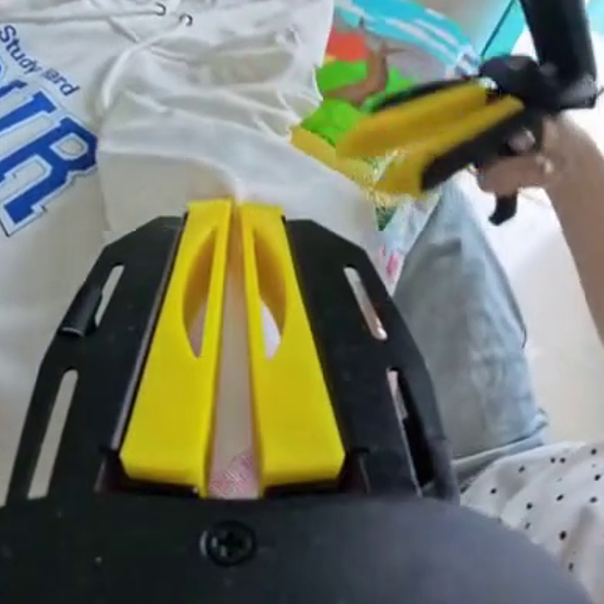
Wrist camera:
depth at the spot at (x=133, y=319)	3.3 inches
which farther the spot at (x=556, y=461) vs the spot at (x=44, y=209)	the spot at (x=556, y=461)
the spot at (x=106, y=390) or the spot at (x=528, y=419) nearer camera	the spot at (x=106, y=390)
farther from viewpoint the spot at (x=110, y=358) vs the spot at (x=570, y=328)	the spot at (x=570, y=328)
real distance the spot at (x=556, y=461) to the spot at (x=106, y=390)	19.8 inches
